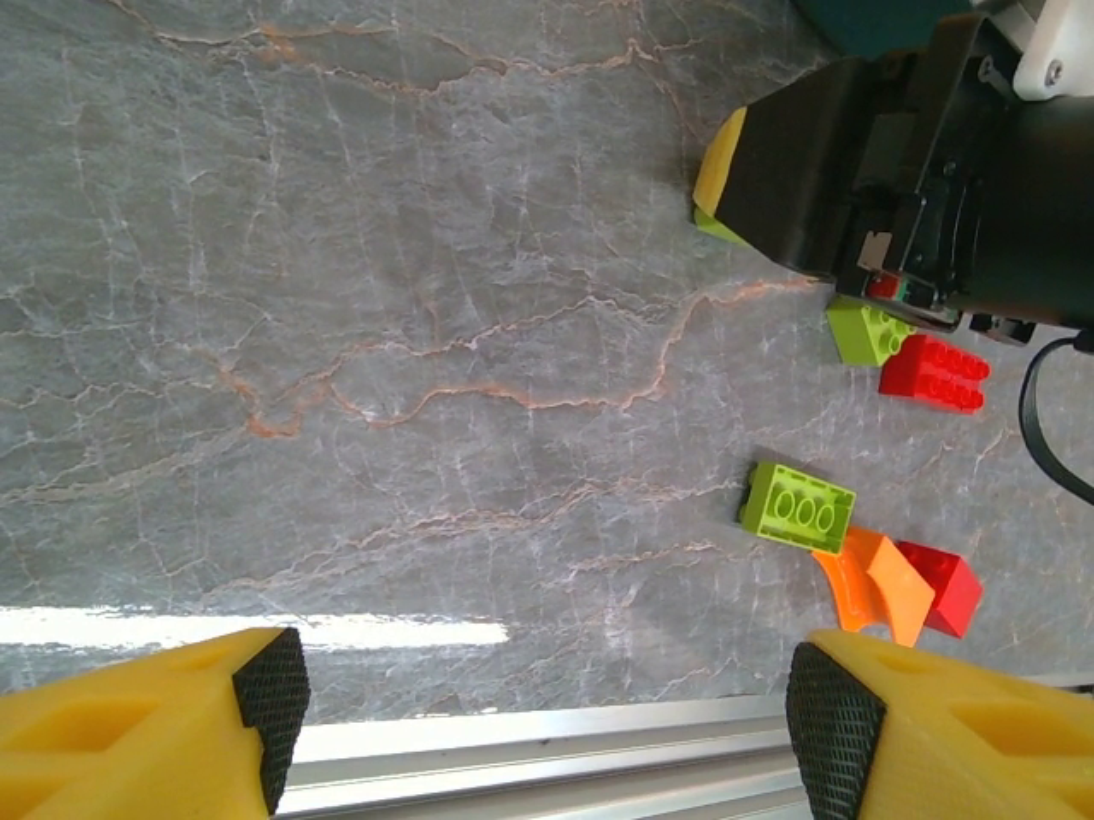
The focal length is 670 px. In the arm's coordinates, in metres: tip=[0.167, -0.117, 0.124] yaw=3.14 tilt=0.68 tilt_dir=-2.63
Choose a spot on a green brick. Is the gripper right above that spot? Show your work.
Green brick: at (792, 508)
Spot straight below the gripper: (311, 489)
Error right in the picture ≈ 0.200 m
Error up in the picture ≈ -0.038 m
Picture right, in the arm's axes = (cos(yaw), sin(yaw)) = (cos(3.14), sin(3.14)) = (-1.000, 0.002)
Picture up, in the arm's axes = (-sin(yaw), cos(yaw)) = (-0.002, -1.000)
Move = error right · picture right + error up · picture up = 0.200 · (-1.000, 0.002) + (-0.038) · (-0.002, -1.000) = (-0.200, 0.038) m
New position = tip + move = (0.167, -0.117) + (-0.200, 0.038) = (-0.033, -0.079) m
Distance to move = √((-0.200)² + 0.038²) = 0.204 m
Lined up (within 0.02 m)? 0.204 ≥ 0.02, so no
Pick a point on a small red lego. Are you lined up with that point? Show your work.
Small red lego: at (944, 571)
Spot straight below the gripper: (311, 489)
Error right in the picture ≈ 0.307 m
Error up in the picture ≈ -0.088 m
Picture right, in the arm's axes = (cos(yaw), sin(yaw)) = (cos(3.14), sin(3.14)) = (-1.000, 0.002)
Picture up, in the arm's axes = (-sin(yaw), cos(yaw)) = (-0.002, -1.000)
Move = error right · picture right + error up · picture up = 0.307 · (-1.000, 0.002) + (-0.088) · (-0.002, -1.000) = (-0.307, 0.089) m
New position = tip + move = (0.167, -0.117) + (-0.307, 0.089) = (-0.140, -0.028) m
Distance to move = √((-0.307)² + 0.089²) = 0.320 m
Lined up (within 0.02 m)? 0.320 ≥ 0.02, so no
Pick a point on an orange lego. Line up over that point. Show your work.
Orange lego: at (879, 588)
Spot straight below the gripper: (311, 489)
Error right in the picture ≈ 0.242 m
Error up in the picture ≈ -0.080 m
Picture right, in the arm's axes = (cos(yaw), sin(yaw)) = (cos(3.14), sin(3.14)) = (-1.000, 0.002)
Picture up, in the arm's axes = (-sin(yaw), cos(yaw)) = (-0.002, -1.000)
Move = error right · picture right + error up · picture up = 0.242 · (-1.000, 0.002) + (-0.080) · (-0.002, -1.000) = (-0.242, 0.080) m
New position = tip + move = (0.167, -0.117) + (-0.242, 0.080) = (-0.075, -0.037) m
Distance to move = √((-0.242)² + 0.080²) = 0.255 m
Lined up before moving (within 0.02 m)? 0.255 ≥ 0.02, so no
